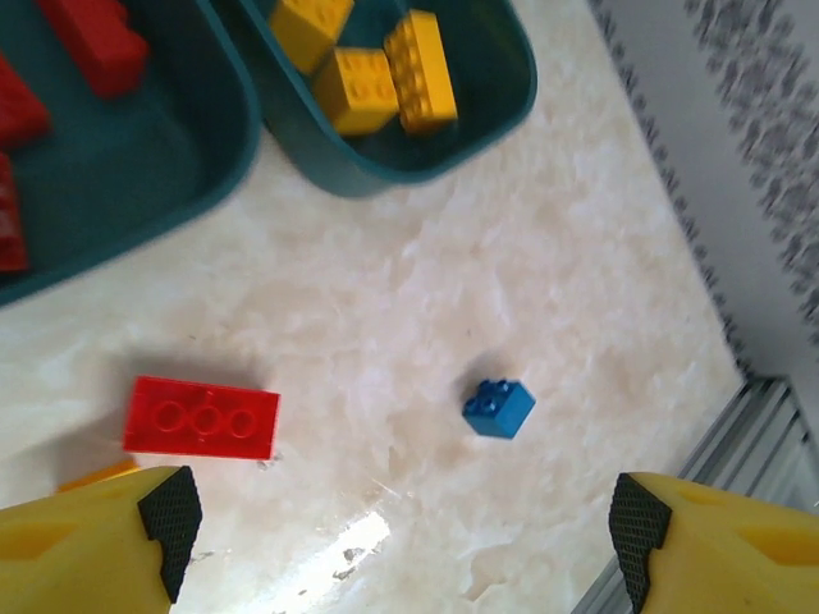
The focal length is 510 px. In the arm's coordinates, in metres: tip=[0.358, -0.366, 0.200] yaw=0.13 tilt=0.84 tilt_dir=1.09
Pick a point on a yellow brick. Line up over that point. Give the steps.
Yellow brick: at (353, 90)
Where the gripper would land: (213, 446)
Gap right in the image: about 0.051 m
Gap up in the image: about 0.181 m
Image right, in the arm's axes = (cos(yaw), sin(yaw)) = (cos(0.13), sin(0.13)) = (0.992, 0.130)
Image up, in the arm's axes = (-sin(yaw), cos(yaw)) = (-0.130, 0.992)
Move = gap right * image right + gap up * image up = 0.051 * (0.992, 0.130) + 0.181 * (-0.130, 0.992) = (0.027, 0.186) m
Target = tip + move = (0.358, -0.366) + (0.027, 0.186) = (0.385, -0.180) m
Distance to move = sqrt(0.027^2 + 0.186^2) = 0.188 m
Already lined up (within 0.02 m)? 0.188 >= 0.02, so no
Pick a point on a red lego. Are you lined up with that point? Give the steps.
Red lego: at (177, 416)
Where the gripper would land: (213, 446)
Gap right in the image: about -0.016 m
Gap up in the image: about 0.013 m
Image right, in the arm's axes = (cos(yaw), sin(yaw)) = (cos(0.13), sin(0.13)) = (0.992, 0.130)
Image up, in the arm's axes = (-sin(yaw), cos(yaw)) = (-0.130, 0.992)
Move = gap right * image right + gap up * image up = -0.016 * (0.992, 0.130) + 0.013 * (-0.130, 0.992) = (-0.018, 0.011) m
Target = tip + move = (0.358, -0.366) + (-0.018, 0.011) = (0.340, -0.355) m
Distance to move = sqrt((-0.018)^2 + 0.011^2) = 0.021 m
Lined up (within 0.02 m)? 0.021 >= 0.02, so no
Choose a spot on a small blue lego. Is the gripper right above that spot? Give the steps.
Small blue lego: at (499, 408)
Where the gripper would land: (213, 446)
Gap right in the image: about 0.161 m
Gap up in the image: about 0.018 m
Image right, in the arm's axes = (cos(yaw), sin(yaw)) = (cos(0.13), sin(0.13)) = (0.992, 0.130)
Image up, in the arm's axes = (-sin(yaw), cos(yaw)) = (-0.130, 0.992)
Move = gap right * image right + gap up * image up = 0.161 * (0.992, 0.130) + 0.018 * (-0.130, 0.992) = (0.157, 0.039) m
Target = tip + move = (0.358, -0.366) + (0.157, 0.039) = (0.515, -0.327) m
Distance to move = sqrt(0.157^2 + 0.039^2) = 0.162 m
Lined up (within 0.02 m)? 0.162 >= 0.02, so no
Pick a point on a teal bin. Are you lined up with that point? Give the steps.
Teal bin: at (490, 58)
Where the gripper would land: (213, 446)
Gap right in the image: about 0.146 m
Gap up in the image: about 0.238 m
Image right, in the arm's axes = (cos(yaw), sin(yaw)) = (cos(0.13), sin(0.13)) = (0.992, 0.130)
Image up, in the arm's axes = (-sin(yaw), cos(yaw)) = (-0.130, 0.992)
Move = gap right * image right + gap up * image up = 0.146 * (0.992, 0.130) + 0.238 * (-0.130, 0.992) = (0.114, 0.255) m
Target = tip + move = (0.358, -0.366) + (0.114, 0.255) = (0.472, -0.111) m
Distance to move = sqrt(0.114^2 + 0.255^2) = 0.279 m
Lined up (within 0.02 m)? 0.279 >= 0.02, so no
